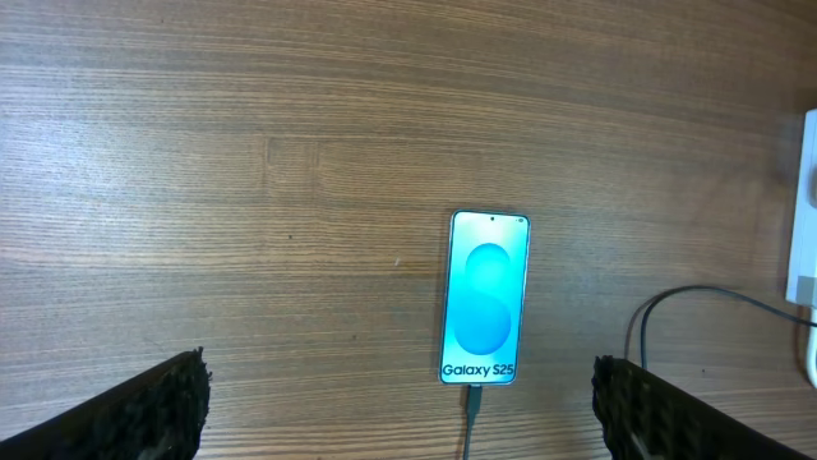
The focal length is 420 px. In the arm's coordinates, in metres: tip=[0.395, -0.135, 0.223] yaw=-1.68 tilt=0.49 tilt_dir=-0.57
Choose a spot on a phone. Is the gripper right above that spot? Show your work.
Phone: at (485, 297)
Spot straight below the gripper: (339, 266)
Offset right in the picture ≈ 0.122 m
Offset up in the picture ≈ -0.027 m
Picture right, in the arm's axes = (cos(yaw), sin(yaw)) = (cos(-1.68), sin(-1.68)) = (-0.109, -0.994)
Picture up, in the arm's axes = (-sin(yaw), cos(yaw)) = (0.994, -0.109)
Move = offset right × picture right + offset up × picture up = 0.122 × (-0.109, -0.994) + (-0.027) × (0.994, -0.109) = (-0.040, -0.118) m
Target = tip + move = (0.395, -0.135) + (-0.040, -0.118) = (0.355, -0.253) m
Distance to move = √((-0.040)² + (-0.118)²) = 0.125 m
Lined up (within 0.02 m)? 0.125 ≥ 0.02, so no
